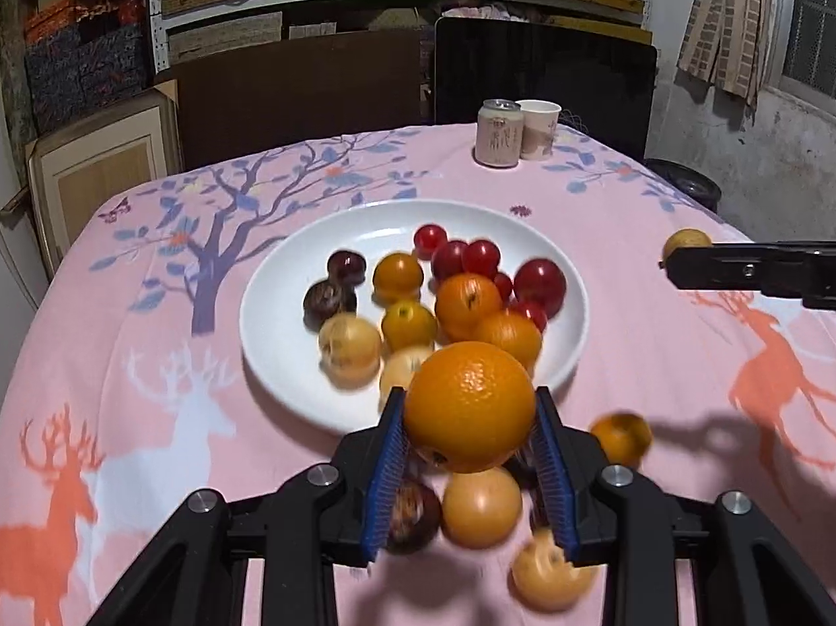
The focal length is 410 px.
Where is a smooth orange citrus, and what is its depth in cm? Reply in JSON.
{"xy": [468, 402], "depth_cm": 9.8}
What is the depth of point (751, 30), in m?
0.918
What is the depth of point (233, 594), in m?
0.053
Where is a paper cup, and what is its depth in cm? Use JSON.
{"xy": [538, 113], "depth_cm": 53.7}
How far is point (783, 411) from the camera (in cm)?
25.3
